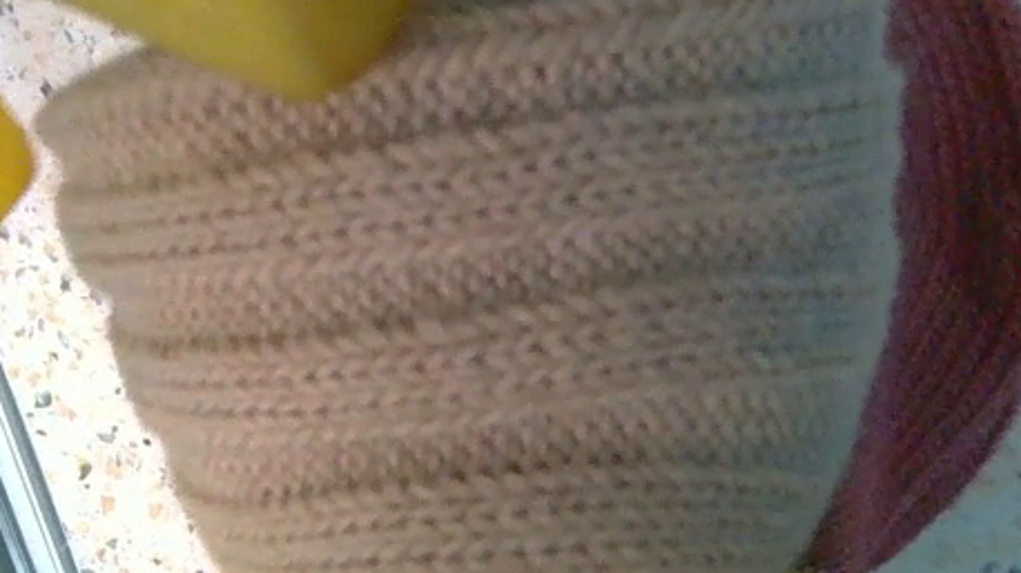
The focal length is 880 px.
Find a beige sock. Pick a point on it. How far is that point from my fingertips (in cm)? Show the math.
Where the fingertips would meet: at (522, 569), depth ~ 9.3 cm
Beige sock: at (498, 335), depth ~ 4.4 cm
Forward = object depth - fingertip depth = 4.4 - 9.3 = -4.9 cm
Right of the fingertips ~ -0.2 cm
Down from the fingertips ~ -3.0 cm
Distance = sqrt(forward**2 + right**2 + down**2) = sqrt((-4.9)**2 + (-0.2)**2 + (-3.0)**2) = 5.7 cm
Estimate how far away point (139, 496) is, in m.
0.143
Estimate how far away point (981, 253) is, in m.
0.081
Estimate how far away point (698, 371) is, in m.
0.045
